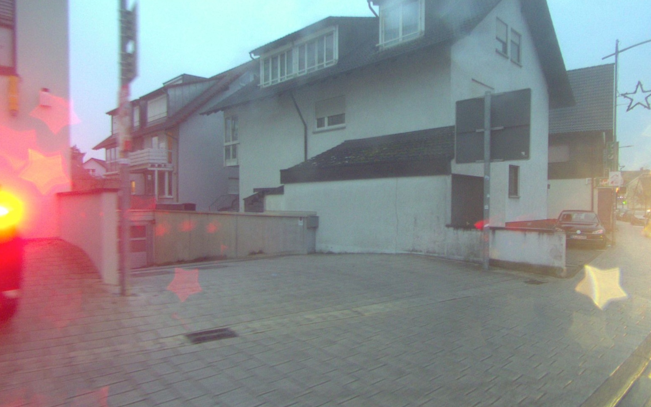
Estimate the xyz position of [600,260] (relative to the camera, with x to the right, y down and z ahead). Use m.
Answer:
(7.77, 1.55, 12.01)

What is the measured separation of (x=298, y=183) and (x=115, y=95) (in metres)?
9.43

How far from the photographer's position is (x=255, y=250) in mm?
15874

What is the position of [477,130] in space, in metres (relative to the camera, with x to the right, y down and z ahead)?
(3.61, -1.66, 10.08)

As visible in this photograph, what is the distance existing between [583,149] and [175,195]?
26.7 metres

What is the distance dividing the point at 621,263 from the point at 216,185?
23.6 m

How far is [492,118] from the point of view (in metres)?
9.75

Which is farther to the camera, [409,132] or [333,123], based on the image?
[333,123]

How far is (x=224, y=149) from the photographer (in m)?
24.1

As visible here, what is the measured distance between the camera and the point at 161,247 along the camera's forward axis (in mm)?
21871

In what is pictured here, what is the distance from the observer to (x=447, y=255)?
10942 mm

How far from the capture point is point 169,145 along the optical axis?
92.5 ft

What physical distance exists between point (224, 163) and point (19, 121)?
1538 centimetres

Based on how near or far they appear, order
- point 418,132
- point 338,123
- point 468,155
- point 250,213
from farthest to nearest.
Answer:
point 338,123 → point 250,213 → point 418,132 → point 468,155

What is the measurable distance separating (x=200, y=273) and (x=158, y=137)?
22.9m

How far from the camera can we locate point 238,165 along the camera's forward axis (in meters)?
24.3

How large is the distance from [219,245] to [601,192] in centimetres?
2396

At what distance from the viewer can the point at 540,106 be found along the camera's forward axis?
66.3ft

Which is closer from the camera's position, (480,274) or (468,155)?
(480,274)

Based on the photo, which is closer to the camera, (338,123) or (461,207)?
(461,207)

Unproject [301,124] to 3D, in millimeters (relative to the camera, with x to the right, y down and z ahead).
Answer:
(-1129, -3545, 19569)

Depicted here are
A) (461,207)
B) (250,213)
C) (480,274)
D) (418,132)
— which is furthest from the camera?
(250,213)

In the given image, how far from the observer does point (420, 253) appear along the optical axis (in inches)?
449
